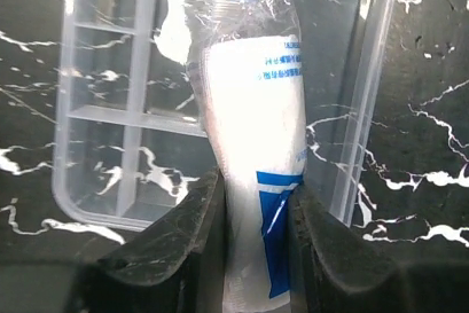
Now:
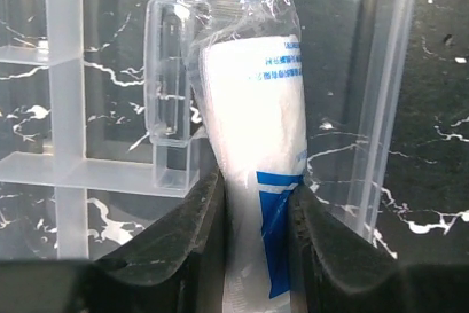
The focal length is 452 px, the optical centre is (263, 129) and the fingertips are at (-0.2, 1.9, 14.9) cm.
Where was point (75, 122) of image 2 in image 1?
[138, 83]
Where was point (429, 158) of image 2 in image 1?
[403, 129]
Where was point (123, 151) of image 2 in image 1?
[172, 109]
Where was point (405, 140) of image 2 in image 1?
[385, 113]
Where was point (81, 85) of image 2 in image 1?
[147, 56]
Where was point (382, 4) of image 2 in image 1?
[372, 11]
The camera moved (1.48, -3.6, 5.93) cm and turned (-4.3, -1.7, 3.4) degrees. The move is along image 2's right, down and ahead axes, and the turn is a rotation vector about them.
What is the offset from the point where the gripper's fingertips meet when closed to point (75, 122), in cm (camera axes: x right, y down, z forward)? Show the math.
In image 1: (138, 83)
Lens distortion: small
Without the rotation = (138, 83) rotated by (4.3, 1.7, -3.4) degrees = (148, 56)
Shift in x = 148 − 75 = 73 px
Pixels from centre = 148 − 263 = -115 px
Depth = (focal length × move right − pixels from centre × move ahead) / shift = (452 × 1.48 − (-115) × 5.93) / 73 = (668.96 − (-681.95)) / 73 = 1350.91 / 73 = 18.5 cm
Right of the camera = (x − centre x) × depth / focal length = (75 − 263) × 18.5 / 452 = -7.7 cm
Down from the camera = (y − centre y) × depth / focal length = (122 − 129) × 18.5 / 452 = -0.3 cm
From the fingertips = (right, down, depth) − fingertips = (-7.7, -0.3, 18.5) − (-0.2, 1.9, 14.9) = (-7.5, -2.2, 3.6) cm
Between the fingers? no
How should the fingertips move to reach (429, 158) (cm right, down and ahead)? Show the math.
In image 1: (403, 129)
Lens distortion: small
Without the rotation = (403, 129) rotated by (4.3, 1.7, -3.4) degrees = (417, 86)
Shift in y = 86 − 158 = -72 px
Pixels from centre = 86 − 129 = -43 px
Depth = (focal length × move down − pixels from centre × move ahead) / shift = (452 × (-3.6) − (-43) × 5.93) / (-72) = (-1627.2 − (-254.99)) / (-72) = -1372.21 / (-72) = 19.1 cm
Right of the camera = (x − centre x) × depth / focal length = (429 − 263) × 19.1 / 452 = 7.0 cm
Down from the camera = (y − centre y) × depth / focal length = (158 − 129) × 19.1 / 452 = 1.2 cm
From the fingertips = (right, down, depth) − fingertips = (7.0, 1.2, 19.1) − (-0.2, 1.9, 14.9) = (7.2, -0.7, 4.2) cm
Between the fingers? no
